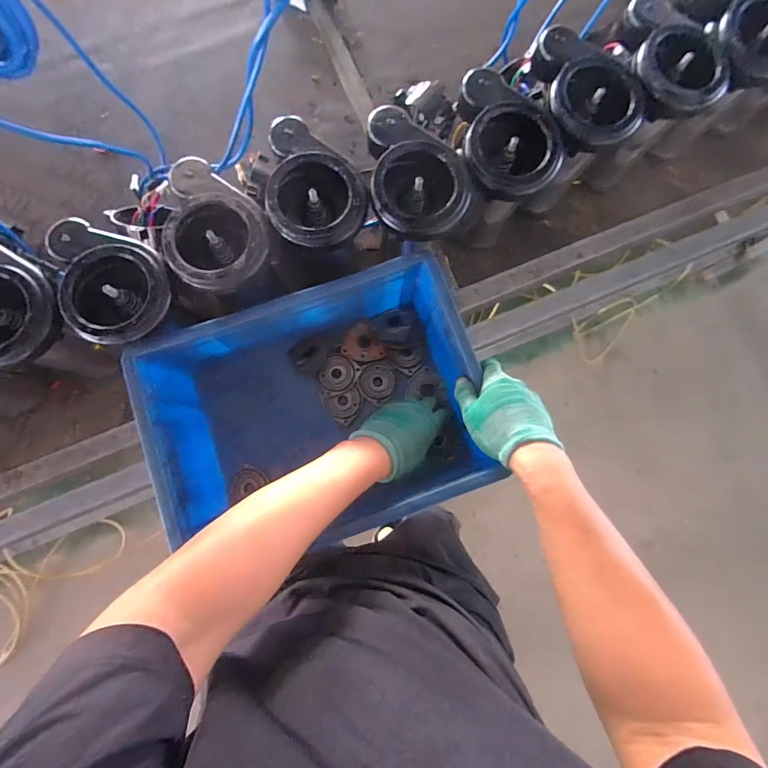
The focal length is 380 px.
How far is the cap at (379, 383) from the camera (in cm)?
58.4
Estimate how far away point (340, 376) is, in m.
0.567
